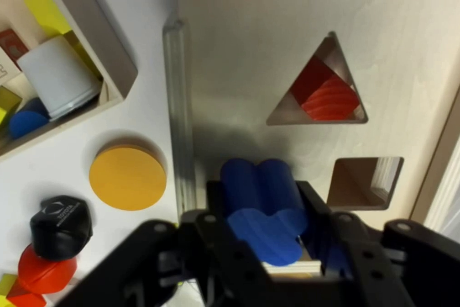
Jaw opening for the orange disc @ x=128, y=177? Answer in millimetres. 70mm.
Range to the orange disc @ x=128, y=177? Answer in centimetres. 30.8cm.
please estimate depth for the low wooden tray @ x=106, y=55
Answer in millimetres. 223mm.
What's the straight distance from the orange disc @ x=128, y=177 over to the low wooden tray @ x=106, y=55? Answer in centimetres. 12.0cm.
